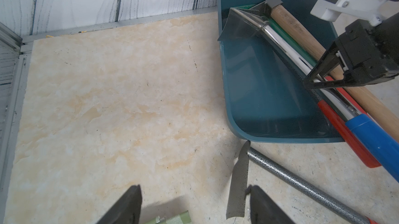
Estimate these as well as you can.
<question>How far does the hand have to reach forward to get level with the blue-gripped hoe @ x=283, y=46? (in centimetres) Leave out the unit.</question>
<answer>25.8</answer>
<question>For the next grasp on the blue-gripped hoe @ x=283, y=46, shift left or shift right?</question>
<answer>right</answer>
